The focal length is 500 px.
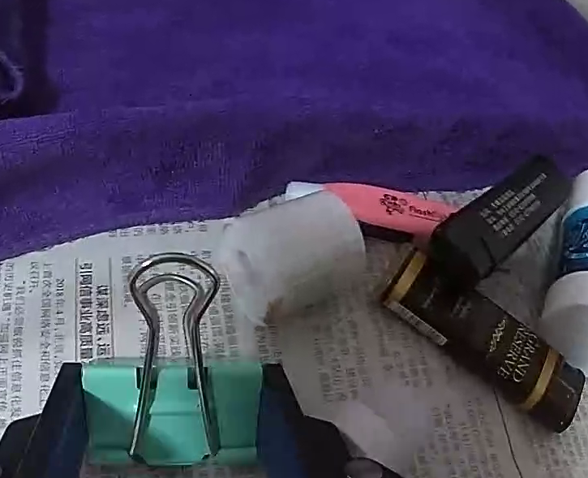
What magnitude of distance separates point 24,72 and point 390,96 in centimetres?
14.7

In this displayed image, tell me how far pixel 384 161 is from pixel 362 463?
0.335 feet

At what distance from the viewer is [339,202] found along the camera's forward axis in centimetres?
13.5

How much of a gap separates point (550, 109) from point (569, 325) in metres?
0.14

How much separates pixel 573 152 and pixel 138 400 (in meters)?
0.19

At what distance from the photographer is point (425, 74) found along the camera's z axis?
22.1 centimetres

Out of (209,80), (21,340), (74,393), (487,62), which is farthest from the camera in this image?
(487,62)

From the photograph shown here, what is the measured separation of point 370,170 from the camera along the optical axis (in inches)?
6.36

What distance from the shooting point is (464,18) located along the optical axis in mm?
270

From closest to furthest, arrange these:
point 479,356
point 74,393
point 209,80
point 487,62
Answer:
point 74,393 < point 479,356 < point 209,80 < point 487,62

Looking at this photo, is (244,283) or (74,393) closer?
(74,393)

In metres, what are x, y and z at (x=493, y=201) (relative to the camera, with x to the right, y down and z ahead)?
(0.067, -0.012, 0.157)

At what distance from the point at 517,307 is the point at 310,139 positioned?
0.305 ft

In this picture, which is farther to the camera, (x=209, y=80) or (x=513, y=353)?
(x=209, y=80)

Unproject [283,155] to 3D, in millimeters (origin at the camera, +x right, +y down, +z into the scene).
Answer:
(-3, -24, 146)

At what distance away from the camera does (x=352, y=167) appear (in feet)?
0.52

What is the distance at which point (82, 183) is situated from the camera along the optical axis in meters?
0.13

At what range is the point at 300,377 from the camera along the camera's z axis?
0.13m

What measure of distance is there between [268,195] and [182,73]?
0.07m

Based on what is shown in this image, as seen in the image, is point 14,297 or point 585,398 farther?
point 585,398

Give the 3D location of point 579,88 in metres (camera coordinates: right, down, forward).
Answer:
(0.178, -0.088, 0.256)

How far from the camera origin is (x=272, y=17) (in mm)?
223

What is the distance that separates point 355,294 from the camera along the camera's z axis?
0.15 meters
